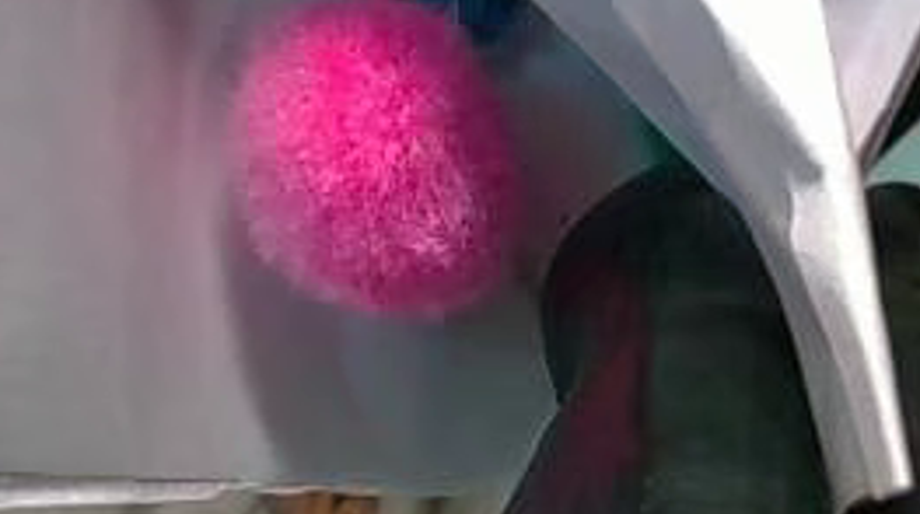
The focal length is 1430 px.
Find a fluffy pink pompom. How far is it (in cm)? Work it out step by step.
Position in the image: (376, 148)
Edge pixels: (336, 2), (409, 319)
Size in the image = sqrt((409 - 336)^2 + (319 - 2)^2) = 325 px
True size ≈ 2.3 cm
Depth = focal length * true size / size in the image = 1430 * 2.3 / 325 = 10.1 cm
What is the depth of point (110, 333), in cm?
9.7
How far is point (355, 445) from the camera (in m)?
0.110
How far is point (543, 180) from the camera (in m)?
0.104
